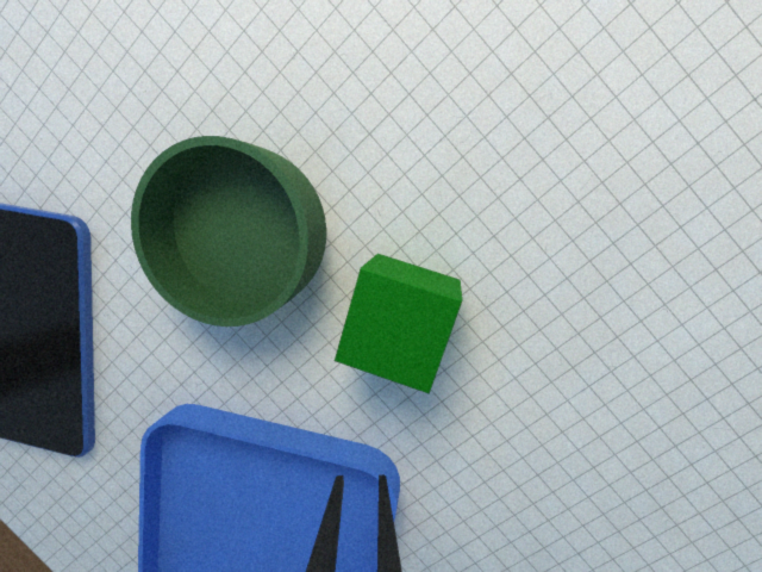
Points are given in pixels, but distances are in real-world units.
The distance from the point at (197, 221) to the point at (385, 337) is 11.4 centimetres.
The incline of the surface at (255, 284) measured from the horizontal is 0 deg.
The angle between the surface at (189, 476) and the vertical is 90 deg.
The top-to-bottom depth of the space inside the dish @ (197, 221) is 2.4 centimetres.
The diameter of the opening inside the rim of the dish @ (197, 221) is 7.5 centimetres.
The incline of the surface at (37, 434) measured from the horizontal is 0 deg.
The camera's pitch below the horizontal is 75 deg.
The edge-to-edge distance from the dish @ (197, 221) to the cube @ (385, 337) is 2.5 centimetres.
